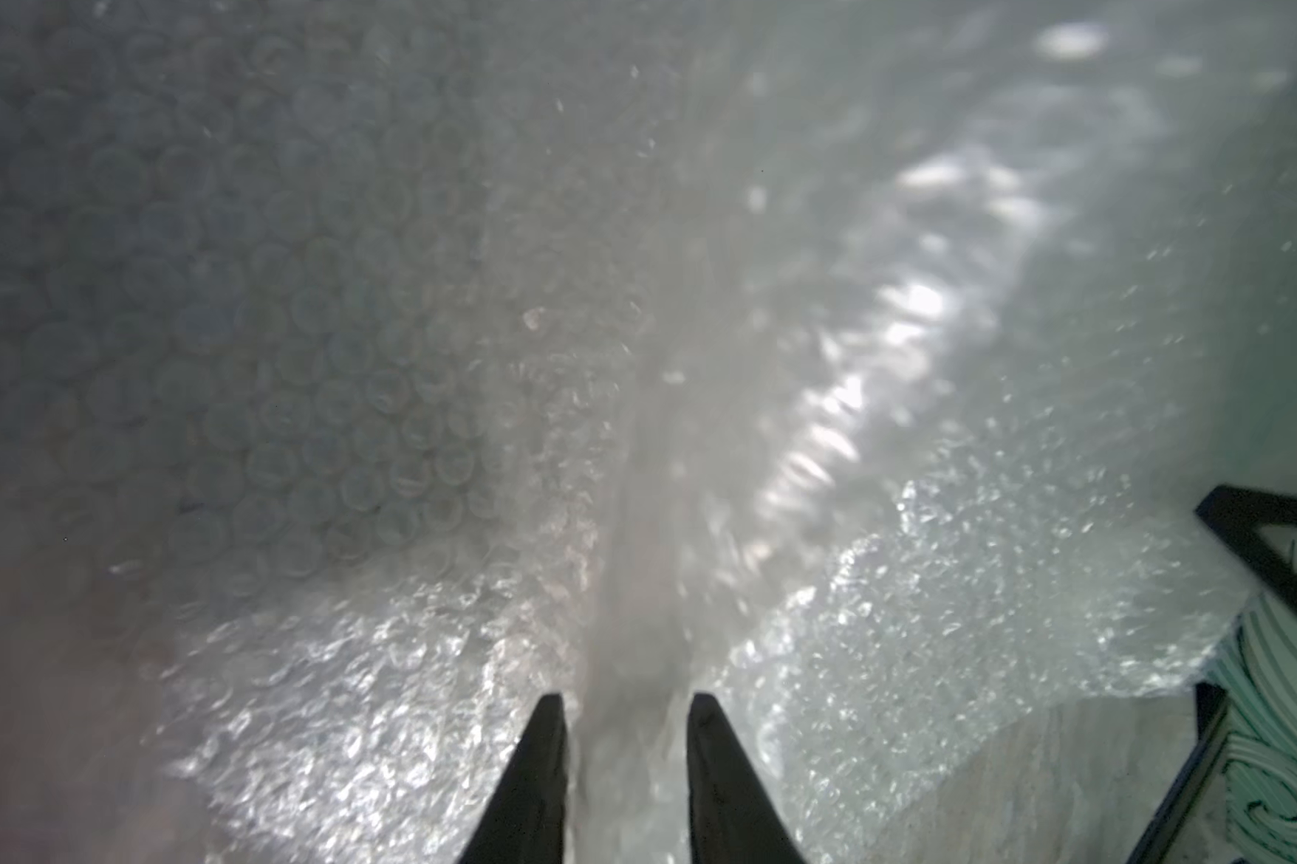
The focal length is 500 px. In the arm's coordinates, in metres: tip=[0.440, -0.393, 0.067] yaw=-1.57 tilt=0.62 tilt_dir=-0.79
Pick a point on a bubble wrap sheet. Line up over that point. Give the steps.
Bubble wrap sheet: pixel (617, 342)
Spot straight below the gripper: (550, 615)
Gap right in the image: about 0.018 m
Gap up in the image: about 0.070 m
Image right, in the arm's axes = (cos(yaw), sin(yaw)) = (cos(-1.57), sin(-1.57)) = (0.001, -1.000)
Image up, in the arm's axes = (-sin(yaw), cos(yaw)) = (1.000, 0.001)
Move = gap right * image right + gap up * image up = 0.018 * (0.001, -1.000) + 0.070 * (1.000, 0.001) = (0.070, -0.018) m
New position = tip + move = (0.440, -0.393) + (0.070, -0.018) = (0.510, -0.411) m
Length of the move = sqrt(0.070^2 + (-0.018)^2) = 0.072 m
Lined up already (within 0.02 m)? 0.072 >= 0.02, so no
